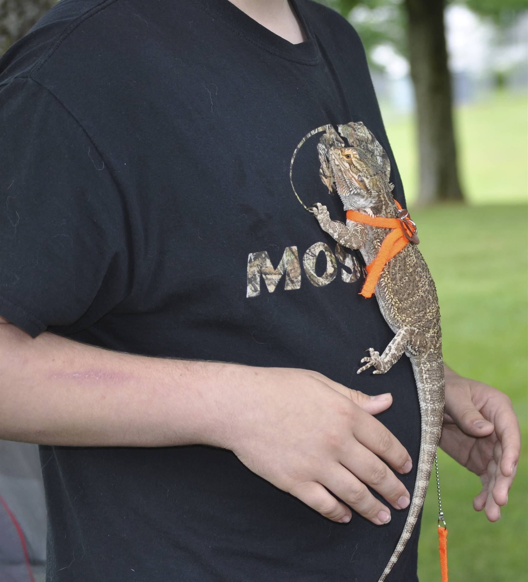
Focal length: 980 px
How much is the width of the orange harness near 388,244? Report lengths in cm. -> 6.2 centimetres
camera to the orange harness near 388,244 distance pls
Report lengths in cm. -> 82.1 centimetres
